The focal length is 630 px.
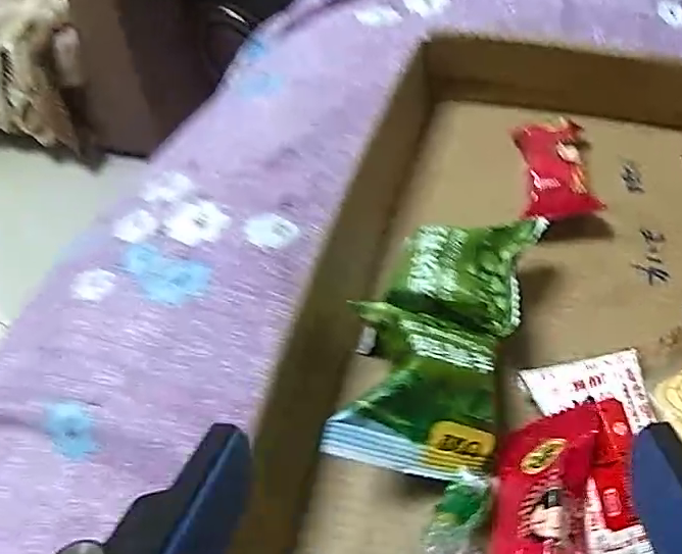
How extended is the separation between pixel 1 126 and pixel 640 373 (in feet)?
6.201

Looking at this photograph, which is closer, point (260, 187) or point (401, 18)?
point (260, 187)

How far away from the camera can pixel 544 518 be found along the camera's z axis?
0.142 meters

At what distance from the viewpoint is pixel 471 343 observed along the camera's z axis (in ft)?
0.565

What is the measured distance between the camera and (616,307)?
0.205 metres

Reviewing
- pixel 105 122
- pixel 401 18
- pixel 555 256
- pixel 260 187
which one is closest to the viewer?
pixel 555 256

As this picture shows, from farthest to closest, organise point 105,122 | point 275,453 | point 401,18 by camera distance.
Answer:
point 105,122, point 401,18, point 275,453

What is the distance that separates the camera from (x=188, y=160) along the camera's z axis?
0.294 m

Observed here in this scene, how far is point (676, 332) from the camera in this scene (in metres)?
0.184

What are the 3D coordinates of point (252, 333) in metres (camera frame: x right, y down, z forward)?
(-0.032, 0.020, 0.224)

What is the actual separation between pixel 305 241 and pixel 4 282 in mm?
1422

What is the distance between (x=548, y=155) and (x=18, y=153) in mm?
1883

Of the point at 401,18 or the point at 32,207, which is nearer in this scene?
the point at 401,18

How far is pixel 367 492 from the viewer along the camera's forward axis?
0.180m

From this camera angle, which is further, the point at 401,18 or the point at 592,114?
the point at 401,18

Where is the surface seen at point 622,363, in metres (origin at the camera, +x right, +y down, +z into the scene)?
(0.085, 0.027, 0.176)

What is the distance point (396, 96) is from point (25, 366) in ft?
0.618

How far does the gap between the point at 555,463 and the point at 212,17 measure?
53.83 inches

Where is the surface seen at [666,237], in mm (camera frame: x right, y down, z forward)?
(127, -16, 223)

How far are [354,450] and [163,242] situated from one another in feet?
0.456

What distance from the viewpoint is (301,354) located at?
18.2 centimetres

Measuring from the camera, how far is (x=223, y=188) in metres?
0.273

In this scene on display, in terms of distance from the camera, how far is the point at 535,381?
0.584 ft
